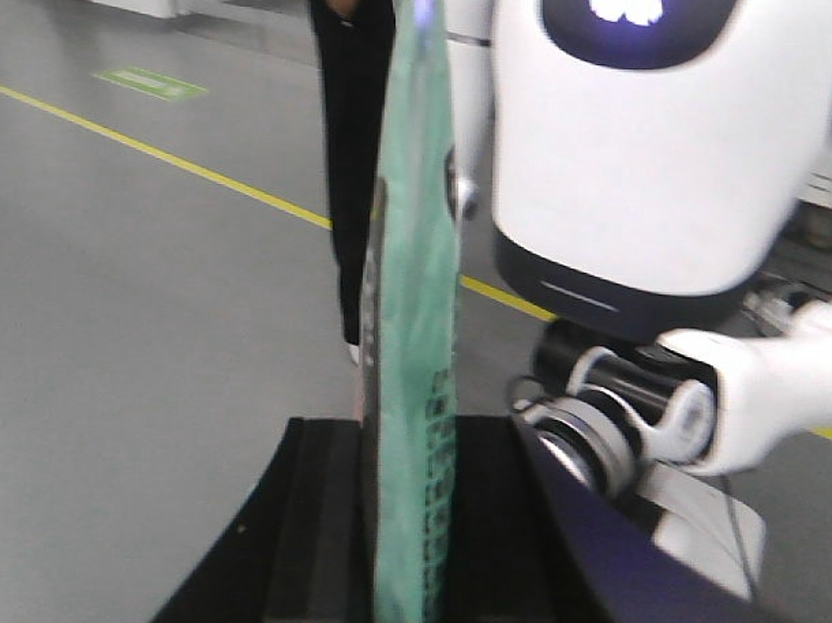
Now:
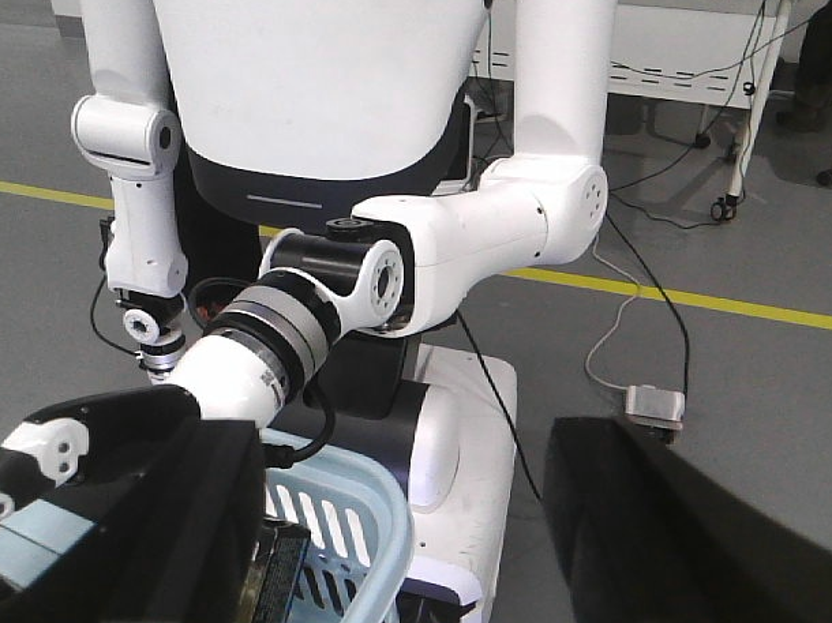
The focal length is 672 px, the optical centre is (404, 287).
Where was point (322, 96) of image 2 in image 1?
[643, 209]
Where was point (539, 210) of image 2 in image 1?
out of view
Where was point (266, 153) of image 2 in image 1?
[572, 248]
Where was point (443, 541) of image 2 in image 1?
out of view
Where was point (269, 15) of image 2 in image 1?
[613, 133]
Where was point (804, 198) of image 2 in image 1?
out of view
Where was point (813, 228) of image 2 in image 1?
out of view
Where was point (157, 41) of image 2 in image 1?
[489, 130]
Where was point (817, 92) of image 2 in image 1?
out of view
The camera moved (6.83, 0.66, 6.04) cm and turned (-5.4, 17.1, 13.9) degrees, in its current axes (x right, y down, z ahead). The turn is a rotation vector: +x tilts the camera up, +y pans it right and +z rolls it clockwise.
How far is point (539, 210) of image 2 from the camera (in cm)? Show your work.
In image 1: out of view, so can't triangulate
Depth by eye ≈ 55.0 cm
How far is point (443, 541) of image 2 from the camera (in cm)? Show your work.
In image 1: out of view, so can't triangulate
Depth by eye ≈ 92.3 cm
